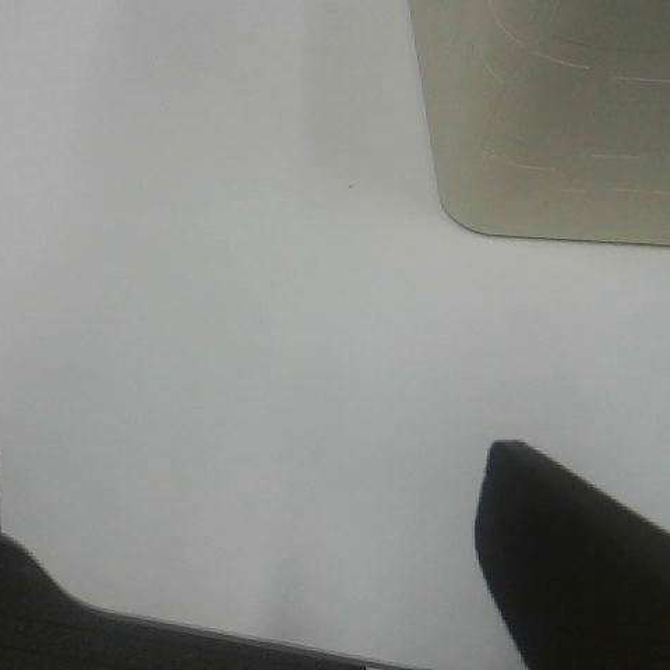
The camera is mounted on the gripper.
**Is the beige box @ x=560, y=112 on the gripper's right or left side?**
Right for the beige box @ x=560, y=112.

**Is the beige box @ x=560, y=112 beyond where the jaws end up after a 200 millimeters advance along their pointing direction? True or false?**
true

